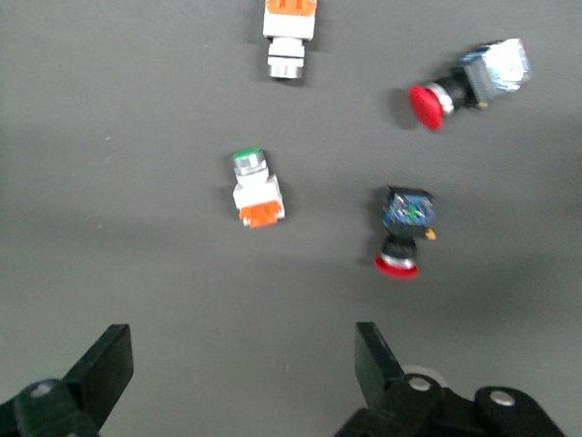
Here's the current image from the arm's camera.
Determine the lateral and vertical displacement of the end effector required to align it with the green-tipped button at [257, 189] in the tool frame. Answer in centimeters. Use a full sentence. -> The alignment correction needed for the green-tipped button at [257, 189] in the end effector's frame is 0.1 cm right and 6.1 cm up.
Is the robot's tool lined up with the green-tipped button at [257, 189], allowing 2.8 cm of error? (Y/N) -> N
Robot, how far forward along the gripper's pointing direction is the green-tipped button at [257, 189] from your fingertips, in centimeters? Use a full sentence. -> The fingertips would draw level with the green-tipped button at [257, 189] after a forward move of 16.0 cm.
